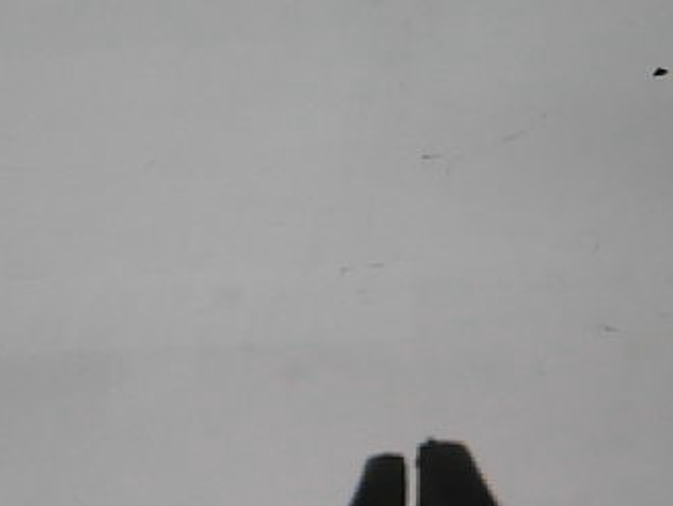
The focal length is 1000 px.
[request] Could you check which is nearer to the camera, the surface at (311, 23) or the surface at (241, 343)?
Options: the surface at (311, 23) | the surface at (241, 343)
[reply] the surface at (241, 343)
[request] How far does the surface at (68, 331) lie from the point of view of this shot?
Options: 26 centimeters | 37 centimeters
[reply] 37 centimeters
[request] 70 centimeters: is the surface at (90, 158) farther than that from the camera?
Options: No | Yes
[reply] No
[request] What is the depth value of the surface at (366, 129)?
Options: 75 centimeters | 143 centimeters | 39 centimeters
[reply] 39 centimeters
